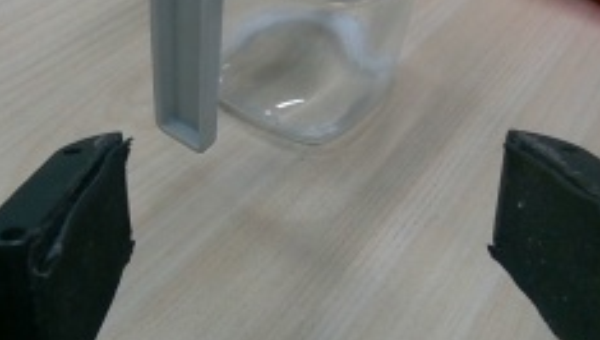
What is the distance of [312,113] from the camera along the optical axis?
228 millimetres

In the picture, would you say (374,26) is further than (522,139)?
Yes

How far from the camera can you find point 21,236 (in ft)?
0.210

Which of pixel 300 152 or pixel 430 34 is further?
pixel 430 34

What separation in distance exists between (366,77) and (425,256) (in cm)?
8.9

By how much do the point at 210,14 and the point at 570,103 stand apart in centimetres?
17.6

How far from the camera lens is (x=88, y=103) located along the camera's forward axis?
220 mm

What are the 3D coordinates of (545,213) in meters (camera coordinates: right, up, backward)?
(0.038, -0.007, -0.090)

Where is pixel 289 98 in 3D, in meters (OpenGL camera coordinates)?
(-0.005, 0.030, -0.232)

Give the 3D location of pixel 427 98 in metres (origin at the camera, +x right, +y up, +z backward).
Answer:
(0.055, 0.031, -0.240)

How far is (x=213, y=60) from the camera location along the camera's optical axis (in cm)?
15.5

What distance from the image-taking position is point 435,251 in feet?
0.626

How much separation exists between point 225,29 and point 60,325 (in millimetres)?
208

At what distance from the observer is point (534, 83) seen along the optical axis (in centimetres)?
25.4

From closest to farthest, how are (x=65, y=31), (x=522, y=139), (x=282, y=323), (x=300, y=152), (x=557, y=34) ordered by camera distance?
(x=522, y=139) < (x=282, y=323) < (x=300, y=152) < (x=65, y=31) < (x=557, y=34)

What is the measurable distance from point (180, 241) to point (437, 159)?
102mm

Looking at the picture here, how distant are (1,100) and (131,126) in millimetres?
56

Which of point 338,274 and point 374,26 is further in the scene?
point 374,26

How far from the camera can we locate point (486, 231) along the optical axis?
0.650 feet

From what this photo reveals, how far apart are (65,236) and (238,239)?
0.118 m

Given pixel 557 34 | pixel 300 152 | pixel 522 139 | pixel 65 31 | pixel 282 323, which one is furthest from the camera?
pixel 557 34

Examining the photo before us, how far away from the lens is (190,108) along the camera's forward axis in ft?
0.550

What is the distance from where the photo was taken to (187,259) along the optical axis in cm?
18.0
